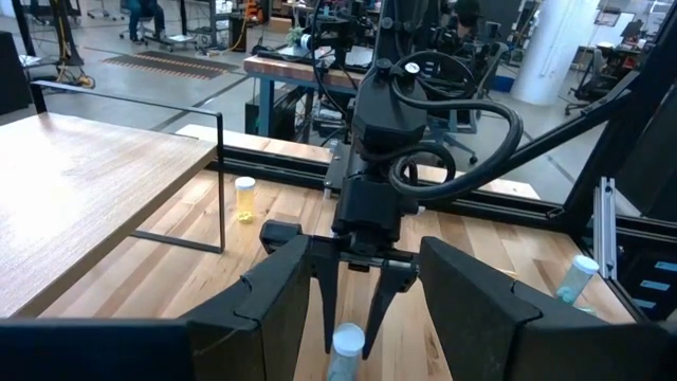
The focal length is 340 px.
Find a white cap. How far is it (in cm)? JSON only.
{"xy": [349, 334], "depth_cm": 27.1}
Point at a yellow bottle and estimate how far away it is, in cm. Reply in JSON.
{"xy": [245, 183], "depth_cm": 46.5}
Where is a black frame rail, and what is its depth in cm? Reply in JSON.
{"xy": [161, 238], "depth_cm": 42.7}
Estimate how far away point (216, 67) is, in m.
4.258
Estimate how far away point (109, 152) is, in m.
0.305
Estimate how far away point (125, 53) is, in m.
4.234
